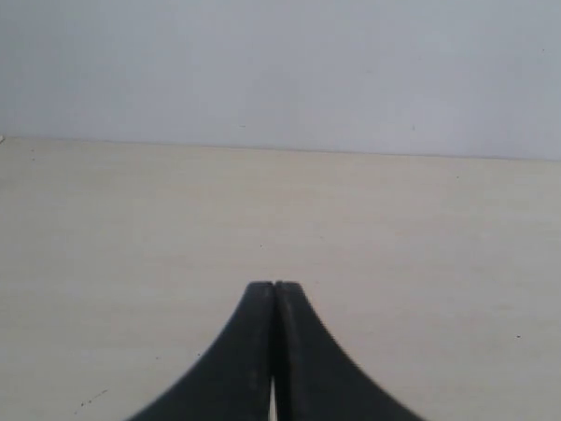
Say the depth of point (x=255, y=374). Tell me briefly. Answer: I'd say 7.6 centimetres.
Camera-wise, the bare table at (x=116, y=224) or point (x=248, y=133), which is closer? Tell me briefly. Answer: The bare table at (x=116, y=224), I think.
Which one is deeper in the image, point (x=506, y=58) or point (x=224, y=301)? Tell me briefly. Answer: Point (x=506, y=58) is the farther one.
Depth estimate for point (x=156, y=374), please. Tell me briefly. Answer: It's roughly 33.8 centimetres from the lens.
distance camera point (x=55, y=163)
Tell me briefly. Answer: I'd say 61.5 centimetres.
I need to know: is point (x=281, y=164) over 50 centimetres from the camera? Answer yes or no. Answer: Yes
